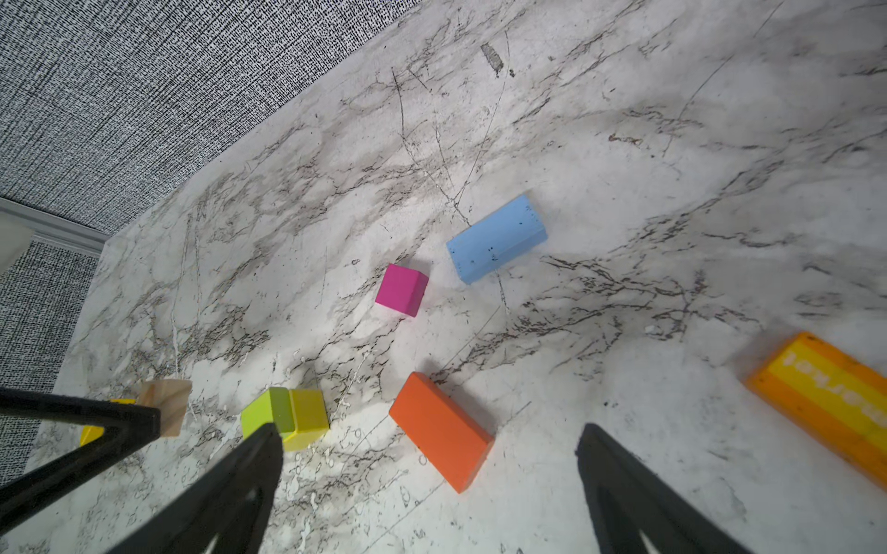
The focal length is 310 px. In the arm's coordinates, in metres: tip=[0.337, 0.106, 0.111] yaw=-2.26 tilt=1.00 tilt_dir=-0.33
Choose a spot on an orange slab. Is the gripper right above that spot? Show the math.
Orange slab: at (448, 435)
Where the gripper would land: (512, 432)
Gap right in the picture ~ -0.031 m
Gap up in the picture ~ -0.001 m
Picture right, in the arm's axes = (cos(yaw), sin(yaw)) = (cos(-2.26), sin(-2.26)) = (-0.636, -0.772)
Picture up, in the arm's axes = (-sin(yaw), cos(yaw)) = (0.772, -0.636)
Move = gap right * picture right + gap up * picture up = -0.031 * (-0.636, -0.772) + (-0.001) * (0.772, -0.636) = (0.019, 0.025) m
New position = tip + move = (0.337, 0.106) + (0.019, 0.025) = (0.356, 0.131) m
Distance to move = sqrt(0.019**2 + 0.025**2) = 0.031 m
Lined up (within 0.02 m)? 0.031 >= 0.02, so no
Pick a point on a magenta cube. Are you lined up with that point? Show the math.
Magenta cube: at (402, 291)
Where the gripper would land: (512, 432)
Gap right in the picture ~ -0.064 m
Gap up in the picture ~ 0.085 m
Picture right, in the arm's axes = (cos(yaw), sin(yaw)) = (cos(-2.26), sin(-2.26)) = (-0.636, -0.772)
Picture up, in the arm's axes = (-sin(yaw), cos(yaw)) = (0.772, -0.636)
Move = gap right * picture right + gap up * picture up = -0.064 * (-0.636, -0.772) + 0.085 * (0.772, -0.636) = (0.106, -0.005) m
New position = tip + move = (0.337, 0.106) + (0.106, -0.005) = (0.443, 0.101) m
Distance to move = sqrt(0.106**2 + (-0.005)**2) = 0.106 m
Lined up (within 0.02 m)? 0.106 >= 0.02, so no
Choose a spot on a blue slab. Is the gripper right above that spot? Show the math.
Blue slab: at (509, 231)
Where the gripper would land: (512, 432)
Gap right in the picture ~ 0.017 m
Gap up in the picture ~ 0.107 m
Picture right, in the arm's axes = (cos(yaw), sin(yaw)) = (cos(-2.26), sin(-2.26)) = (-0.636, -0.772)
Picture up, in the arm's axes = (-sin(yaw), cos(yaw)) = (0.772, -0.636)
Move = gap right * picture right + gap up * picture up = 0.017 * (-0.636, -0.772) + 0.107 * (0.772, -0.636) = (0.072, -0.081) m
New position = tip + move = (0.337, 0.106) + (0.072, -0.081) = (0.409, 0.025) m
Distance to move = sqrt(0.072**2 + (-0.081)**2) = 0.108 m
Lined up (within 0.02 m)? 0.108 >= 0.02, so no
